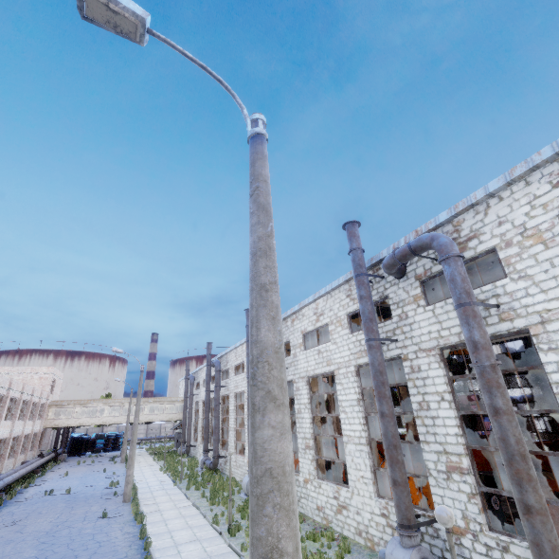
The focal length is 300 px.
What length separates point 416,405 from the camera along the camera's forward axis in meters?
11.3

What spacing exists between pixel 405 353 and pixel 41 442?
53242 millimetres

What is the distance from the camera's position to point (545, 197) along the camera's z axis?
8.49 metres

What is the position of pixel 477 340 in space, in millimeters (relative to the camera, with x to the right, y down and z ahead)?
(5356, 1661, 8465)

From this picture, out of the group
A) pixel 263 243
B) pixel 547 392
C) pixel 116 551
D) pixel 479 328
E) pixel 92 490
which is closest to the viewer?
pixel 263 243

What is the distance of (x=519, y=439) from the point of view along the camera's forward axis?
750 centimetres

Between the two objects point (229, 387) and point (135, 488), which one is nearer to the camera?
point (135, 488)

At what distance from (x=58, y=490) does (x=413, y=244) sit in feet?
108

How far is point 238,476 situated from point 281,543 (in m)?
27.8

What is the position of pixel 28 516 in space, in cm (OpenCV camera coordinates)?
(-1531, 1447, 1826)

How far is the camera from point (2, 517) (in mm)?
18300

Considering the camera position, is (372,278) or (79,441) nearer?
(372,278)

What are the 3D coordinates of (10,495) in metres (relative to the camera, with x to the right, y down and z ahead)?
(-20.26, 16.31, 22.48)

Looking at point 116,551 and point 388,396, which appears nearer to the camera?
point 388,396

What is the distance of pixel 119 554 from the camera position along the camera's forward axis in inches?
500

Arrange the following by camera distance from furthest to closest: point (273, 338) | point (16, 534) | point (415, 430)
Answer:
point (415, 430), point (16, 534), point (273, 338)

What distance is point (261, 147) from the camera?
3927 mm

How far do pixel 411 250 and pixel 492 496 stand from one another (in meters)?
10.1

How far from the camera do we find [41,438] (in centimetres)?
4248

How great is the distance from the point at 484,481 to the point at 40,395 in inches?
1852

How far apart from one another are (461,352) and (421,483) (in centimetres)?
1383

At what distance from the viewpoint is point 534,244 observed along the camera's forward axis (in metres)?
8.59

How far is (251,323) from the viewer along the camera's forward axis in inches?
119
